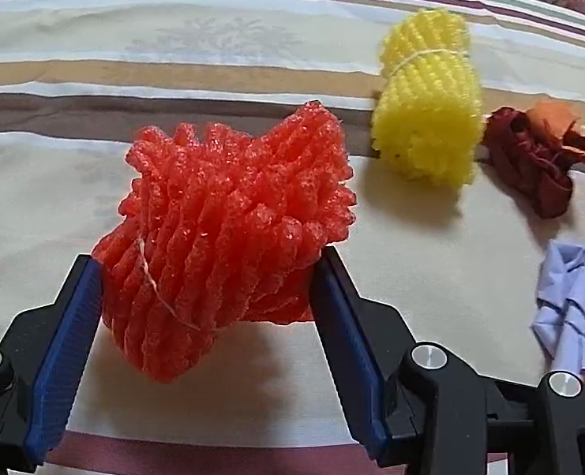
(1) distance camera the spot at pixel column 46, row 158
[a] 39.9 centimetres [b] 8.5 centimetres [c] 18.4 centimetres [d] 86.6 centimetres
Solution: c
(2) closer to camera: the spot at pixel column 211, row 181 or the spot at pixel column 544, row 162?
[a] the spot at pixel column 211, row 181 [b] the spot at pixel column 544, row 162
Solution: a
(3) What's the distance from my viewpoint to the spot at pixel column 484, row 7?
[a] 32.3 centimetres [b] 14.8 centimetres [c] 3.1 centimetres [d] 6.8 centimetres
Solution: a
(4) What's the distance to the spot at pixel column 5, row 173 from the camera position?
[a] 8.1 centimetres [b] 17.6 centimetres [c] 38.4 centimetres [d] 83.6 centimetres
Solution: b
